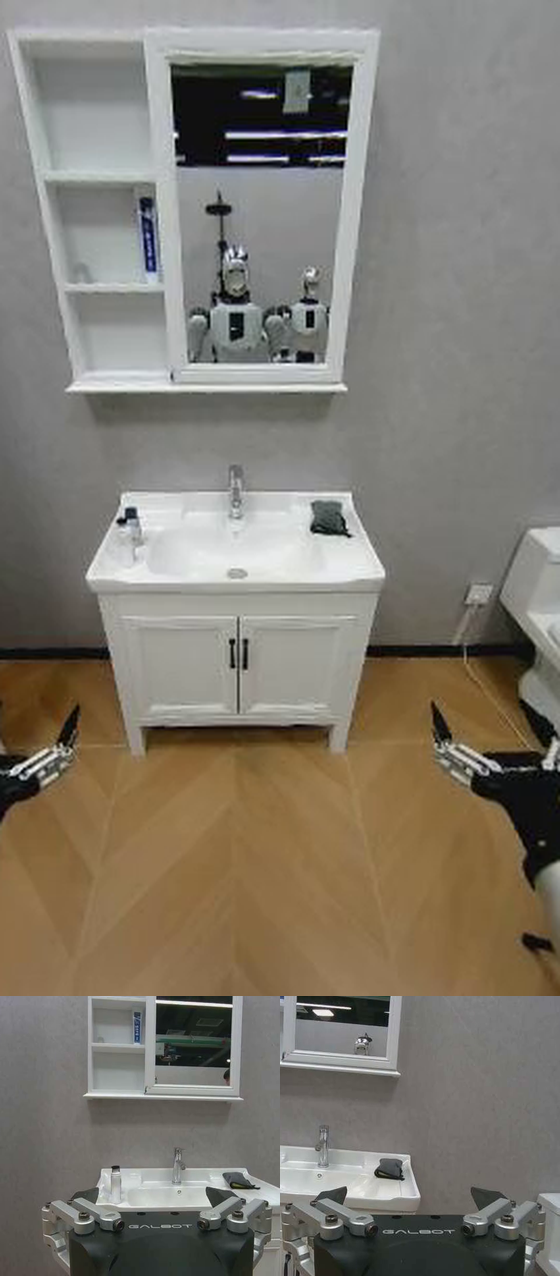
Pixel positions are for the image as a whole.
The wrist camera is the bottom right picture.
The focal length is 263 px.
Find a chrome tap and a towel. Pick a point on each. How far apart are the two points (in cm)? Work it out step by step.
Chrome tap: pixel (323, 1145), depth ≈ 116.6 cm
Towel: pixel (390, 1167), depth ≈ 112.4 cm
Difference across the image ≈ 31.4 cm
Depth difference = 116.6 − 112.4 = 4.2 cm
Straight-line distance = √(difference across the image² + depth difference²) = √(31.4² + 4.2²) = 31.7 cm
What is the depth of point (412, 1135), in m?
1.264
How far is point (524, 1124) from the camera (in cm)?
126.8
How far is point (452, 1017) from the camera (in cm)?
118.6
